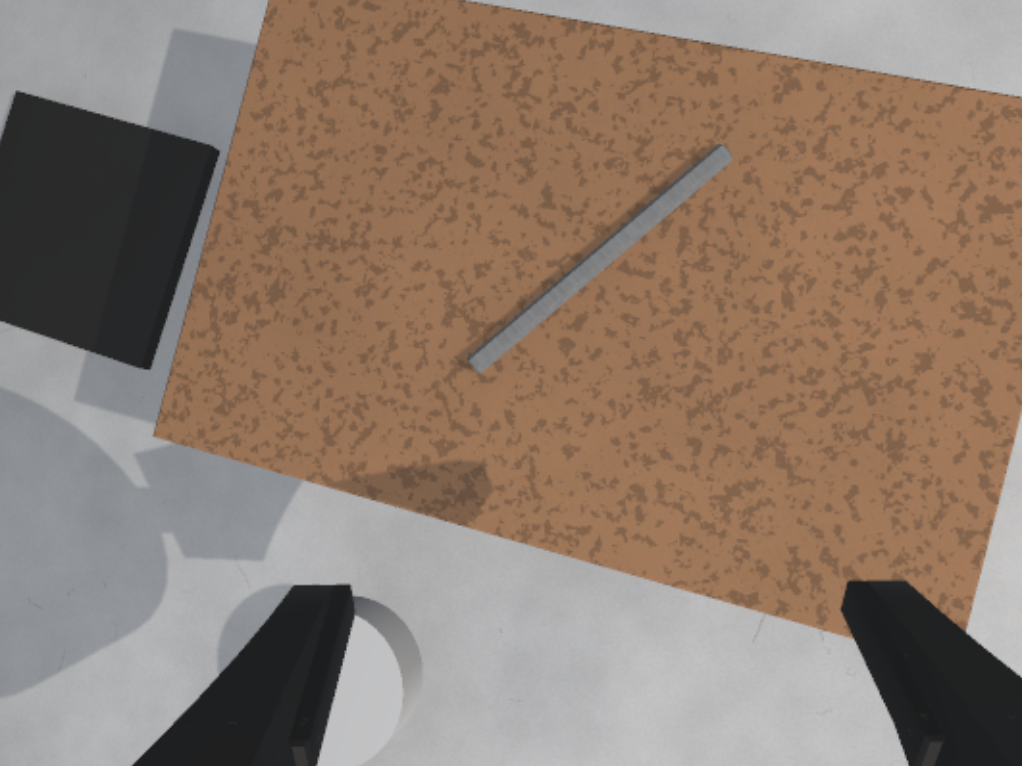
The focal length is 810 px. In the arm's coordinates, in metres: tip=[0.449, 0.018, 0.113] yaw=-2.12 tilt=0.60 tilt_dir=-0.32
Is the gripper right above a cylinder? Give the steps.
Cylinder: at (372, 688)
Going straight down, the gripper lands at: (621, 538)
Gap right in the picture ≈ -0.079 m
Gap up in the picture ≈ -0.052 m
Picture right, in the arm's axes = (cos(yaw), sin(yaw)) = (cos(-2.12), sin(-2.12)) = (-0.522, -0.853)
Picture up, in the arm's axes = (-sin(yaw), cos(yaw)) = (0.853, -0.522)
Move = gap right * picture right + gap up * picture up = -0.079 * (-0.522, -0.853) + (-0.052) * (0.853, -0.522) = (-0.003, 0.095) m
Goal = tip + move = (0.449, 0.018) + (-0.003, 0.095) = (0.446, 0.113) m
Distance to move = sqrt((-0.003)^2 + 0.095^2) = 0.095 m
Lined up (within 0.02 m)? 0.095 >= 0.02, so no
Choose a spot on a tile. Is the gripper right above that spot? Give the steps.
Tile: at (83, 228)
Going straight down, the gripper lands at: (621, 538)
Gap right in the picture ≈ -0.196 m
Gap up in the picture ≈ 0.103 m
Picture right, in the arm's axes = (cos(yaw), sin(yaw)) = (cos(-2.12), sin(-2.12)) = (-0.522, -0.853)
Picture up, in the arm's axes = (-sin(yaw), cos(yaw)) = (0.853, -0.522)
Move = gap right * picture right + gap up * picture up = -0.196 * (-0.522, -0.853) + 0.103 * (0.853, -0.522) = (0.190, 0.113) m
Goal = tip + move = (0.449, 0.018) + (0.190, 0.113) = (0.639, 0.131) m
Distance to move = sqrt(0.190^2 + 0.113^2) = 0.221 m
Lined up (within 0.02 m)? 0.221 >= 0.02, so no
